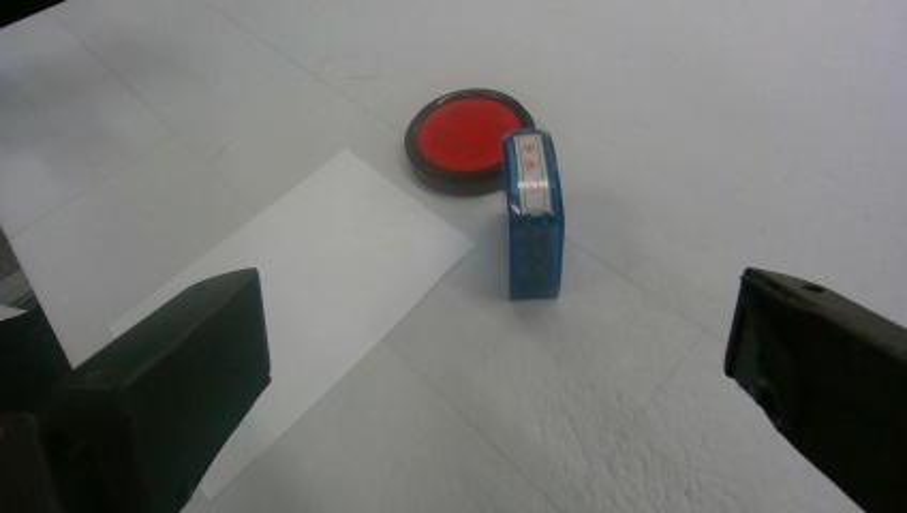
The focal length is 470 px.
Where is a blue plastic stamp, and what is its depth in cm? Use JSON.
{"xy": [531, 161], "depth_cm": 17.0}
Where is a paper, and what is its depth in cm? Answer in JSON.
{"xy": [351, 251], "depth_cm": 22.9}
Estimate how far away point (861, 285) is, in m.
0.189
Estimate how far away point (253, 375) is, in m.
0.084
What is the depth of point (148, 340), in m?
0.064
